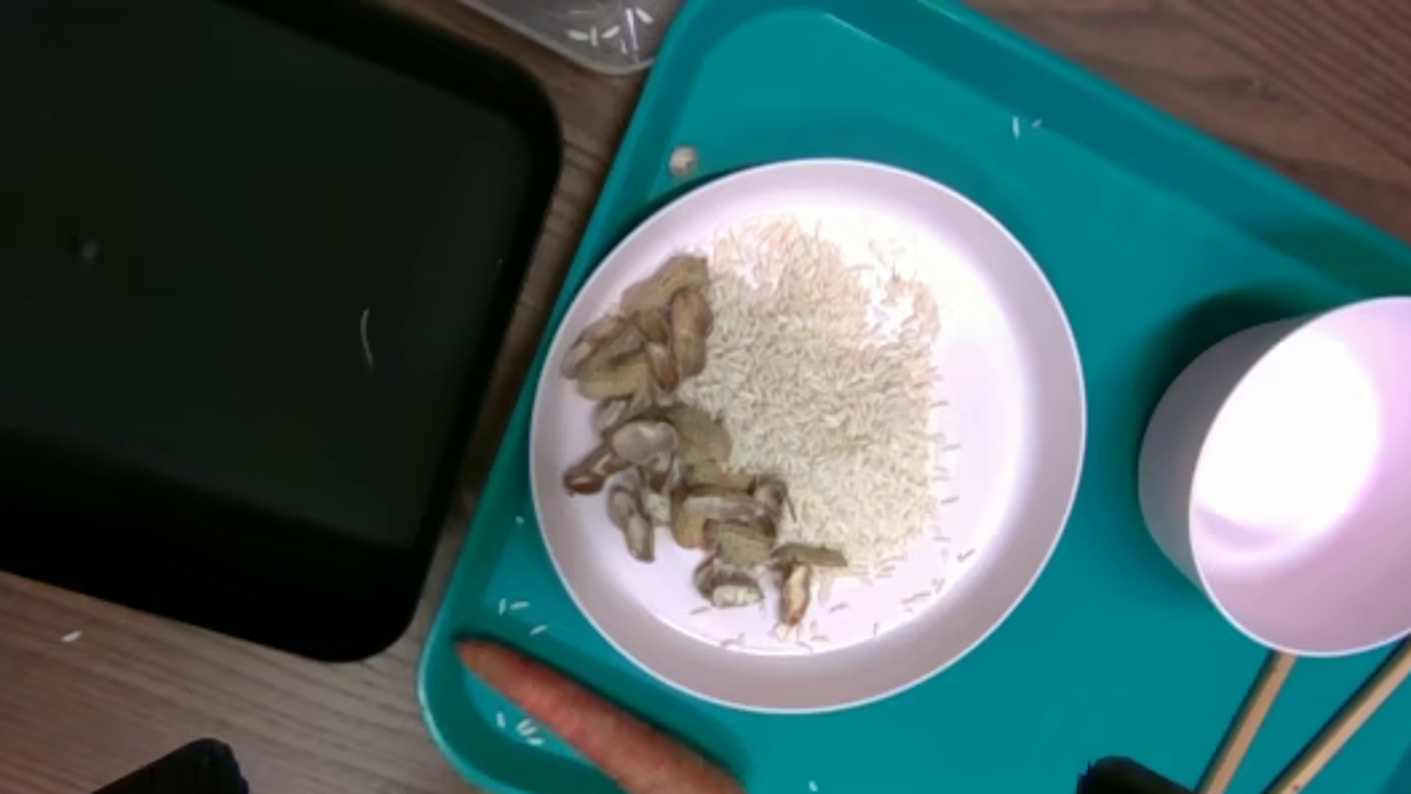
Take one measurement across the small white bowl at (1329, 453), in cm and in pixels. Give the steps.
True span ≈ 11.7 cm
Edges: (1326, 314), (1326, 653)
Span in pixels = 653 − 314 = 339 px
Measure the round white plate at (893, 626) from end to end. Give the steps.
True span ≈ 18.6 cm
Edges: (533, 435), (1083, 435)
Span in pixels = 1083 − 533 = 550 px
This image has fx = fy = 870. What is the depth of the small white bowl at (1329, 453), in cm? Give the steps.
Depth = focal length × true span / span in pixels = 870 × 11.7 / 339 = 30.0 cm
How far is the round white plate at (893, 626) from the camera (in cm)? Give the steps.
Depth = focal length × true span / span in pixels = 870 × 18.6 / 550 = 29.4 cm
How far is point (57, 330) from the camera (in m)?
0.27
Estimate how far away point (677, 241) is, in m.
0.28
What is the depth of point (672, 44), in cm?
25.5
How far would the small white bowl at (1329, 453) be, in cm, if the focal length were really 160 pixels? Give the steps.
Depth = focal length × true span / span in pixels = 160 × 11.7 / 339 = 5.5 cm
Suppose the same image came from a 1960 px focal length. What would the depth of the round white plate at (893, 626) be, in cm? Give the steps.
Depth = focal length × true span / span in pixels = 1960 × 18.6 / 550 = 66.3 cm
